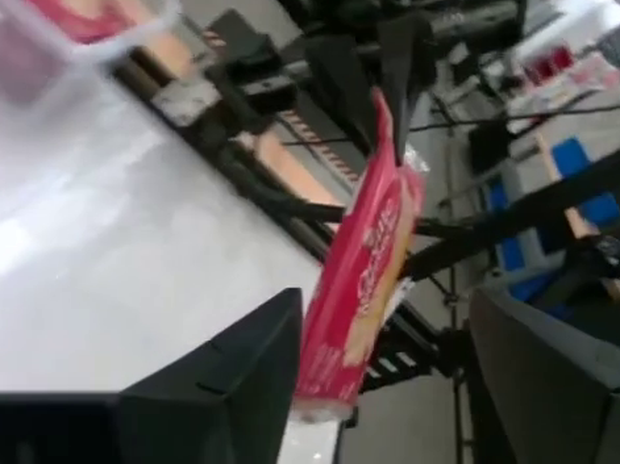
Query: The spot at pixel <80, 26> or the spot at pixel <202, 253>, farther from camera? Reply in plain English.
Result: From the camera's viewpoint, the farther of the spot at pixel <80, 26> and the spot at pixel <202, 253> is the spot at pixel <202, 253>.
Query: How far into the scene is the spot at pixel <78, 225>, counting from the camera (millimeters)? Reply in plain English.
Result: The range from the camera to the spot at pixel <78, 225> is 444 millimeters.
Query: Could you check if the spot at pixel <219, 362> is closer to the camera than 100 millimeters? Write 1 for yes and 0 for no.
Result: 1
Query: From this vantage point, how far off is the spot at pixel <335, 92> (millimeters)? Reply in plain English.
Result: The distance between the lens and the spot at pixel <335, 92> is 250 millimeters.
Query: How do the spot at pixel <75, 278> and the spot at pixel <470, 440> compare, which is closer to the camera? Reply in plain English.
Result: Between the spot at pixel <75, 278> and the spot at pixel <470, 440>, the one more in the foreground is the spot at pixel <75, 278>.
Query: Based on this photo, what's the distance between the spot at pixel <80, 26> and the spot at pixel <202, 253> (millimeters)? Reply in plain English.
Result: distance from the spot at pixel <80, 26> to the spot at pixel <202, 253> is roughly 264 millimeters
